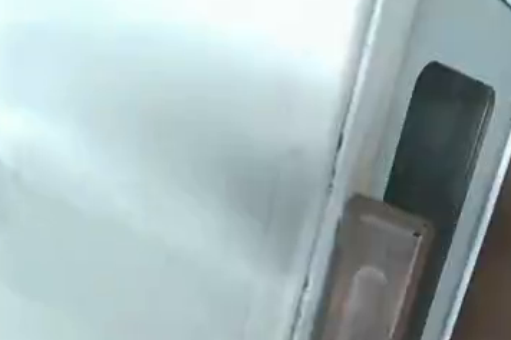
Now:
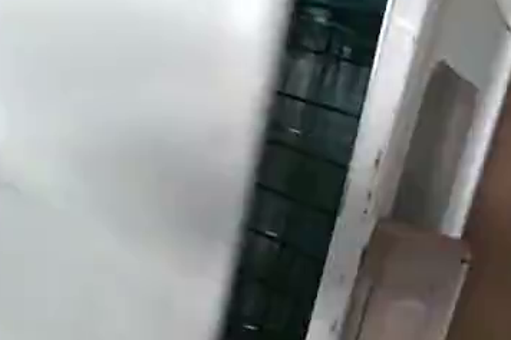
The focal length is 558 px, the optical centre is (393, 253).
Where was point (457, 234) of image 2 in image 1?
[487, 229]
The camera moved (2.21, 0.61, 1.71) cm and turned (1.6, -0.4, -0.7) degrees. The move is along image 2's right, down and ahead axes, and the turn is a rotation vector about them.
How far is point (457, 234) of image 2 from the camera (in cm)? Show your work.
Match in image 1: (487, 229)
Lens distortion: small
Corrected for the turn = (487, 229) rotated by (-1.6, 0.4, 0.7) degrees = (491, 246)
Parallax in x = 491 - 457 = 34 px
Pixels from centre = 491 - 393 = 98 px
Depth = (focal length * move right - pixels from centre * move ahead) / parallax = (558 * 2.21 - 98 * 1.71) / 34 = (1233.18 - 167.58) / 34 = 1065.6 / 34 = 31.3 cm
